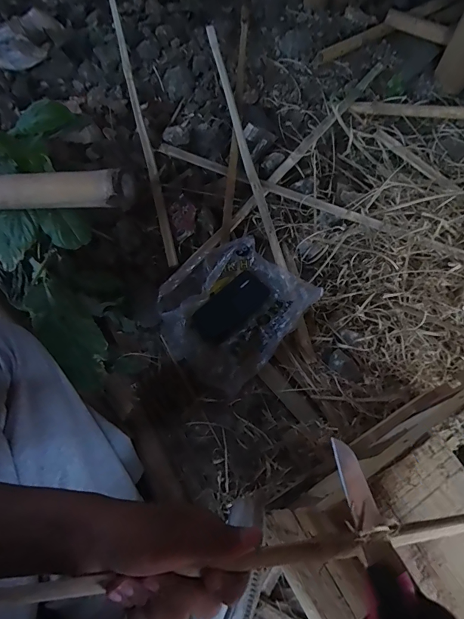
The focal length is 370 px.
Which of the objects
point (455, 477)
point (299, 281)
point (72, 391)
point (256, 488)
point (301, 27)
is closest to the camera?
point (455, 477)

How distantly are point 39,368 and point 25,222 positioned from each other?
27.8 centimetres

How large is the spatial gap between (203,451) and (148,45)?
112.5cm

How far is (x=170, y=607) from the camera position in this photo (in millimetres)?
258

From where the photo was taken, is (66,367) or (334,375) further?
(334,375)

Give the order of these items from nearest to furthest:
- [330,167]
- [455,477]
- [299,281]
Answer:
[455,477] → [299,281] → [330,167]

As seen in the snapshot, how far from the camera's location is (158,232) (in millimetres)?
852

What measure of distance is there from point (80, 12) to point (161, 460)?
1386 millimetres

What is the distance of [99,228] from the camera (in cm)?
83.5

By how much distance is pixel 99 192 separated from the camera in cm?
53.6

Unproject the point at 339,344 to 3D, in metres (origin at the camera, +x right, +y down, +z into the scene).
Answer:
(0.215, 0.070, 0.751)

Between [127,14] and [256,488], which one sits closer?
[256,488]

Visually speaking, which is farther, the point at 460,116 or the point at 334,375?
the point at 460,116

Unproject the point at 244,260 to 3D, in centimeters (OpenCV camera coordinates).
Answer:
(2.6, -10.5, 80.1)

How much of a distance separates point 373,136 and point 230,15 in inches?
23.87

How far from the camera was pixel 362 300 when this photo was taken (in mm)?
798

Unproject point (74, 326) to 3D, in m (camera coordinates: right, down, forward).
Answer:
(-0.253, 0.027, 0.600)

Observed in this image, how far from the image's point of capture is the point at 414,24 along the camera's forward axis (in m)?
1.100

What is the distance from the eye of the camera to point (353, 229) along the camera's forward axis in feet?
2.819

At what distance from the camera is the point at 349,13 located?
3.750 ft

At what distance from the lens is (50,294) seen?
58.7 cm

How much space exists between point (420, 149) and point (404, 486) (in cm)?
97.3

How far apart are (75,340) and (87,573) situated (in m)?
0.384
